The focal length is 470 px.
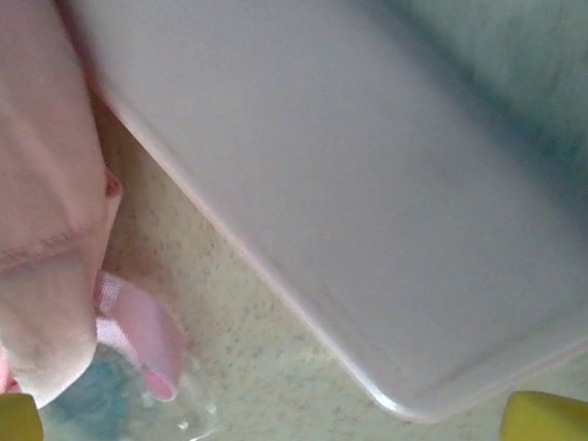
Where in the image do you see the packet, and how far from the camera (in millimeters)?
(125, 423), 286 millimeters

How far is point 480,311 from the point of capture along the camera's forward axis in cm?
13.9

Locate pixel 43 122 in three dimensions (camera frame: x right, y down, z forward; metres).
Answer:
(-0.089, -0.035, 0.161)

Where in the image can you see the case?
(356,180)

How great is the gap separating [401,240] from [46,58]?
136mm

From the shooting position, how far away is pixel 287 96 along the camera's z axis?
15.0 cm

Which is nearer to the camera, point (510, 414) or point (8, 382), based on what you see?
point (510, 414)

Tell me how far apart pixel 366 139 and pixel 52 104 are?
0.11 meters

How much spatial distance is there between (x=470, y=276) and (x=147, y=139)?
124 mm

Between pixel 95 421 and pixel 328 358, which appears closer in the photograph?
pixel 328 358

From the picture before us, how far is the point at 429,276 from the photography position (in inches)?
5.67

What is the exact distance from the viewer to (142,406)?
0.890 feet

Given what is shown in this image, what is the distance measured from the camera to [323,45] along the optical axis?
0.467ft

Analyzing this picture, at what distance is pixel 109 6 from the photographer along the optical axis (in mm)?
166

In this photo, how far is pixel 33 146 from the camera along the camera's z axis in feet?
0.53

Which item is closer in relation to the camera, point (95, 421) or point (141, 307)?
point (141, 307)

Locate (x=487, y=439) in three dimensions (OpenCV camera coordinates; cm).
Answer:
(7.4, 8.4, 17.7)

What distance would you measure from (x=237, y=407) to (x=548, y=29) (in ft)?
0.67

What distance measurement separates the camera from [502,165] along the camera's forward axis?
0.13m
